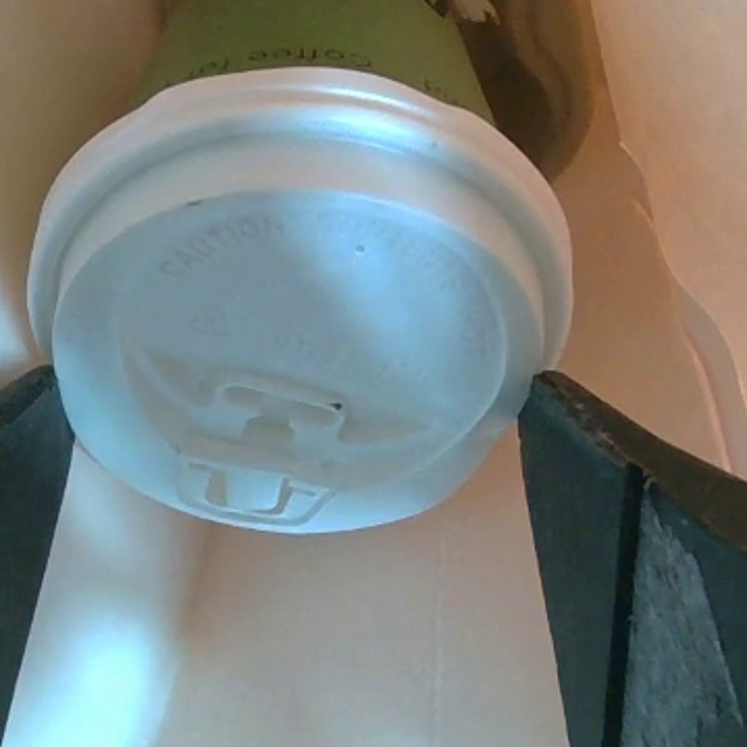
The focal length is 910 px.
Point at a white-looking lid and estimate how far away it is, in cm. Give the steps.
Pixel: (298, 279)
Edges: (30, 299), (571, 299)
Size in pixels = 571 − 30 = 541 px
Actual size ≈ 7.7 cm
Distance = focal length × actual size ÷ size in pixels = 910 × 7.7 ÷ 541 = 13.0 cm
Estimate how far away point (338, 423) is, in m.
0.14
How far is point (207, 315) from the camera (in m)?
0.12
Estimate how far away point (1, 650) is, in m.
0.12
